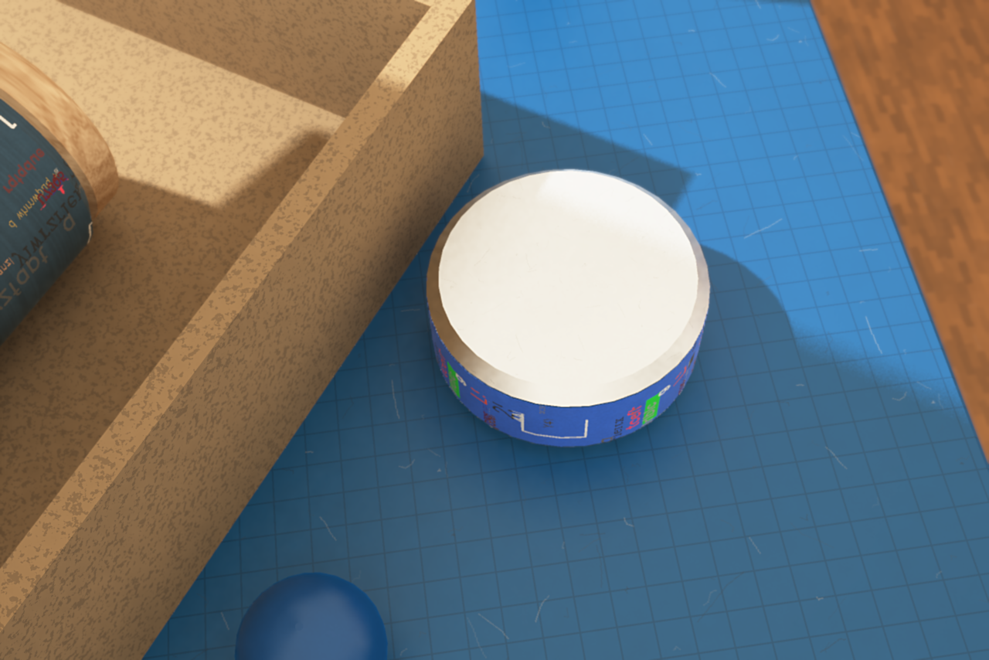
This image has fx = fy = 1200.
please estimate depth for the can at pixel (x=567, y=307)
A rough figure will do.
about 14 inches
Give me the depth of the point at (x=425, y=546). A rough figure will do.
about 14 inches
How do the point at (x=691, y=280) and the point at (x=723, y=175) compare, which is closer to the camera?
the point at (x=691, y=280)
